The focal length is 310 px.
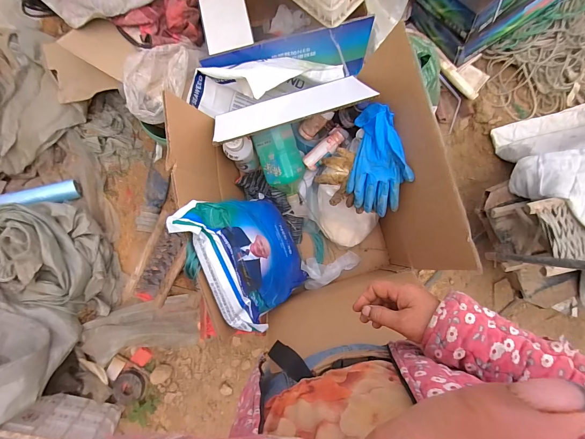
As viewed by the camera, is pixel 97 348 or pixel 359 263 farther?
pixel 97 348

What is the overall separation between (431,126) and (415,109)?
0.051 m

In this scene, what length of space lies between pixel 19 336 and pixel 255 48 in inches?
46.79

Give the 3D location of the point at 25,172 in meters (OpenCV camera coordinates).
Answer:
(-1.098, -0.193, 1.265)

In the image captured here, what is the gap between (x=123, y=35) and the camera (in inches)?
40.38

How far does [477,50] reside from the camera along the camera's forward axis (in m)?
1.284

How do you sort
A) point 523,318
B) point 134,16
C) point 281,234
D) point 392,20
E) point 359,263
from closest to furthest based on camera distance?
point 281,234 < point 359,263 < point 134,16 < point 392,20 < point 523,318

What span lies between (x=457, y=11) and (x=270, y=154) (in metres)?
0.964

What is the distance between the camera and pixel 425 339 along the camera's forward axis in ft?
1.165

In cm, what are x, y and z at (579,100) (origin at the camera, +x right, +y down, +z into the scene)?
(120.7, -50.0, 129.5)

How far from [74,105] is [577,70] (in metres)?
2.062

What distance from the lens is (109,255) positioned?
48.02 inches

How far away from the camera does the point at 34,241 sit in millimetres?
1022

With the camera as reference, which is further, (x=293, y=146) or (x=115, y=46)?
(x=115, y=46)

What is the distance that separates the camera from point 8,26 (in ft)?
4.216

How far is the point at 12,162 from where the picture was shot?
4.072ft

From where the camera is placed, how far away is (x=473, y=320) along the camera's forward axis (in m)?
0.341

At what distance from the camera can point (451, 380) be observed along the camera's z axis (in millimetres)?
291

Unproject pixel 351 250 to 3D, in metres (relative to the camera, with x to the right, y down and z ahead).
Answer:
(0.160, 0.083, 0.830)

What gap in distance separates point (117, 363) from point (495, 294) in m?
1.566

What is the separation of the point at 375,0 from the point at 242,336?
137.3 centimetres

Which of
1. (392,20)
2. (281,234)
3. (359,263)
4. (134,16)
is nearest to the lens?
(281,234)

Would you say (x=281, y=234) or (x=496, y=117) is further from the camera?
(x=496, y=117)
